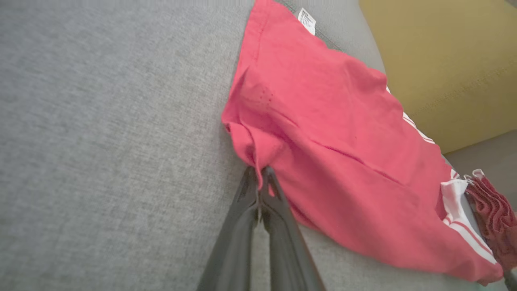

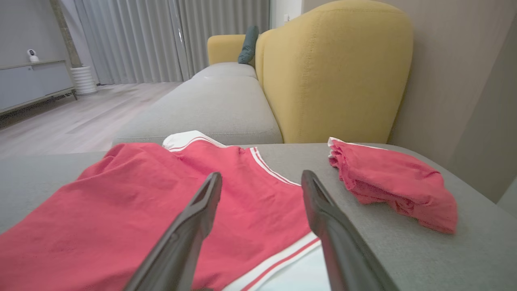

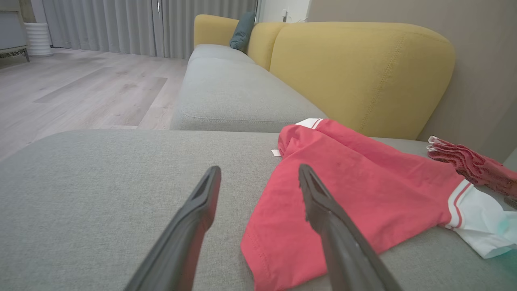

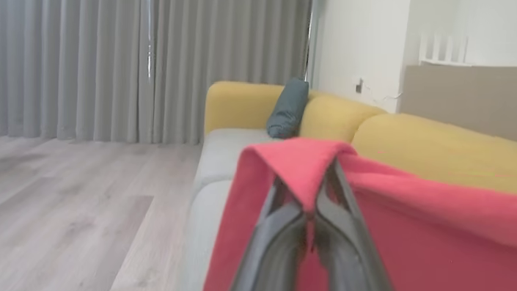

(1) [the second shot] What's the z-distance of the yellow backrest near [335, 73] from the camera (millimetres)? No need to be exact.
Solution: 495 mm.
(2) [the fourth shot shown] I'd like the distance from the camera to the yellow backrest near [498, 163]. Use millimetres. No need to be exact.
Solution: 724 mm, roughly.
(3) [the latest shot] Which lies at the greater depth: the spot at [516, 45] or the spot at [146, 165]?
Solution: My answer is the spot at [146, 165].
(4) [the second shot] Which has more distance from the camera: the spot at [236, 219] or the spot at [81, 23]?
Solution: The spot at [81, 23], I'd say.
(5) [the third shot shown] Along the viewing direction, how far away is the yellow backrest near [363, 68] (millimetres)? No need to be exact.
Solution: Its depth is about 645 mm.
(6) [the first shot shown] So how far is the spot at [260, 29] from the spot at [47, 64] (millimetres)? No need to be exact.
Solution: Straight line: 157 mm.
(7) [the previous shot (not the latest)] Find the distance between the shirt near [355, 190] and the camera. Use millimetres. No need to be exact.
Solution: Around 275 mm.
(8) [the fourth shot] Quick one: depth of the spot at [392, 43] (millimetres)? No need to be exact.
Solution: 1771 mm or so.
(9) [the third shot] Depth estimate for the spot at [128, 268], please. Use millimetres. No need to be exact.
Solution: Approximately 169 mm.
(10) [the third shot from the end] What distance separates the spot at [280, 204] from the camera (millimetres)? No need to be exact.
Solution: Looks like 252 mm.
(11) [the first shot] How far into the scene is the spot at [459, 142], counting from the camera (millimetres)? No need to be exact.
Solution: The camera is 616 mm from the spot at [459, 142].
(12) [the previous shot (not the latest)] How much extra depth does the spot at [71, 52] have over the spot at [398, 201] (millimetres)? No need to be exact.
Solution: Just about 2347 mm.
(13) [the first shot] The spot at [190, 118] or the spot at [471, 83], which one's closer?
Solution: Going with the spot at [190, 118].
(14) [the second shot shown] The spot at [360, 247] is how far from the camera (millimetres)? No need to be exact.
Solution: I'd estimate 65 mm.
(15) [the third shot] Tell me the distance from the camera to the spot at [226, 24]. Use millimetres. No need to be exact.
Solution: It's about 2392 mm away.
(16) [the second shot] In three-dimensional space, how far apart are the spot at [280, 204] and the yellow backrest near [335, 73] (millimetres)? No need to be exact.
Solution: That's roughly 402 mm.
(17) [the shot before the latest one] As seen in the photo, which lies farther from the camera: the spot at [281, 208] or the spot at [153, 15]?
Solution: The spot at [153, 15] is farther.
